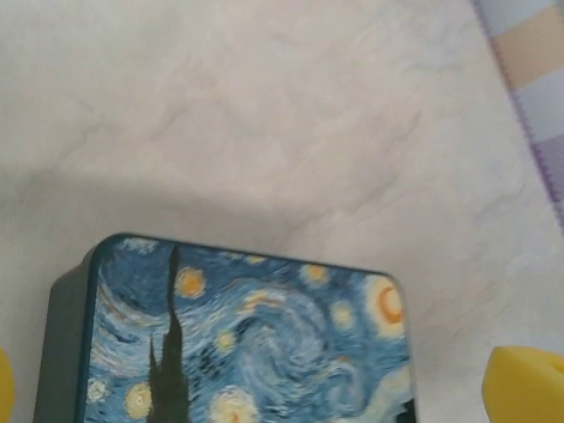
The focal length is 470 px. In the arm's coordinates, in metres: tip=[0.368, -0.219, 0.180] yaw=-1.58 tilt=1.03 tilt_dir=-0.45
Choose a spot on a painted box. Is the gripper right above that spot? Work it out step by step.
Painted box: at (240, 361)
Where the gripper would land: (96, 389)
Error right in the picture ≈ 0.058 m
Error up in the picture ≈ 0.012 m
Picture right, in the arm's axes = (cos(yaw), sin(yaw)) = (cos(-1.58), sin(-1.58)) = (-0.009, -1.000)
Picture up, in the arm's axes = (-sin(yaw), cos(yaw)) = (1.000, -0.009)
Move = error right * picture right + error up * picture up = 0.058 * (-0.009, -1.000) + 0.012 * (1.000, -0.009) = (0.011, -0.058) m
New position = tip + move = (0.368, -0.219) + (0.011, -0.058) = (0.379, -0.277) m
Distance to move = sqrt(0.011^2 + (-0.058)^2) = 0.059 m
Lined up (within 0.02 m)? 0.059 >= 0.02, so no
